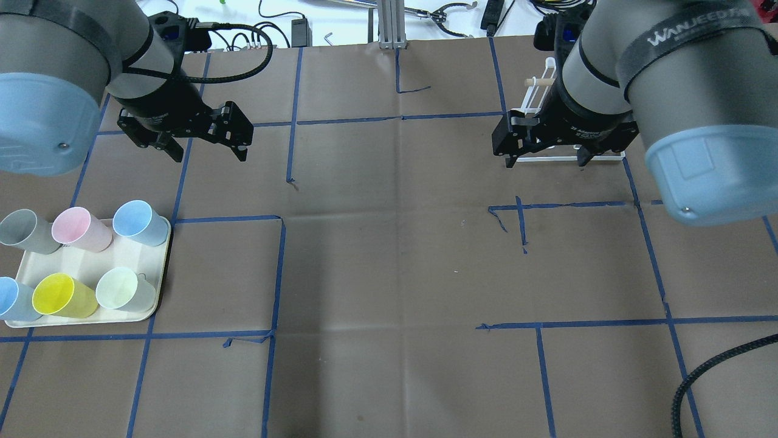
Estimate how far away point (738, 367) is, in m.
0.73
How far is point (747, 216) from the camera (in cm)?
25.7
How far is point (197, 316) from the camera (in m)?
0.81
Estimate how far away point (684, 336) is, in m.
0.76
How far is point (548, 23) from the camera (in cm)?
42.2
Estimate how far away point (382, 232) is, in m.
0.86
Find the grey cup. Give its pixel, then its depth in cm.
(38, 238), 84.4 cm
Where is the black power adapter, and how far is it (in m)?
(301, 34), 1.203 m
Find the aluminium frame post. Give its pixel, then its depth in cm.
(392, 35), 103.2 cm
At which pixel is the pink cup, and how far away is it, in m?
(73, 227), 0.865 m
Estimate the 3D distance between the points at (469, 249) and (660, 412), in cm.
41.7
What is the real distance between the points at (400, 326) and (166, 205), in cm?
56.7
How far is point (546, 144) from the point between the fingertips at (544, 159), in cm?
8.4
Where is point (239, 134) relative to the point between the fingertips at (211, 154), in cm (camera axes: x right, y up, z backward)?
6.5, 1.4, 7.2
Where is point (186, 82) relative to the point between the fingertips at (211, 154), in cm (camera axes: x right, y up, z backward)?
2.9, 5.8, 13.5
